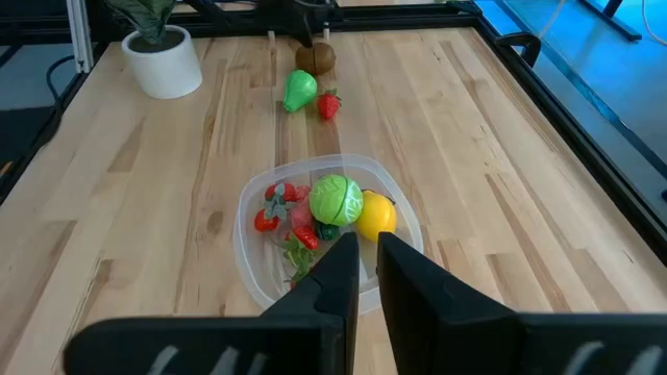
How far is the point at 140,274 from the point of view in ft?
1.147

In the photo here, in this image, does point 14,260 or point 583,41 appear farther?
point 583,41

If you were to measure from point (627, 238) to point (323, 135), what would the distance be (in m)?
0.396

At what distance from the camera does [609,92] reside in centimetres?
246.8

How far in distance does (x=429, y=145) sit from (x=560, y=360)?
0.469m

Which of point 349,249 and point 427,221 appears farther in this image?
point 427,221

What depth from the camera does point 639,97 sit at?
7.977ft

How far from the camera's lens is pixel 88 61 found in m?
0.626

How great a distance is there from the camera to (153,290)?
1.111ft

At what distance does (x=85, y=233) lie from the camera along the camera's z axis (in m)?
0.382

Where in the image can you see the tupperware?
[325, 242]

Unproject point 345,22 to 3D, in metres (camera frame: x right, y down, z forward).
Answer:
(0.018, -0.354, 0.712)

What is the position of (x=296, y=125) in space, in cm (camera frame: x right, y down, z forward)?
(-6.2, -9.7, 51.3)

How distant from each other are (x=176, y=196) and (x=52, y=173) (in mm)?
182

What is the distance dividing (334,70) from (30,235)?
19.59 inches

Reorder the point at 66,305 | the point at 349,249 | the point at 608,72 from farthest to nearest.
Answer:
the point at 608,72 > the point at 66,305 > the point at 349,249

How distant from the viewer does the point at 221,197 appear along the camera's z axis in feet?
1.377

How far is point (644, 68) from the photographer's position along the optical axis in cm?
267.8
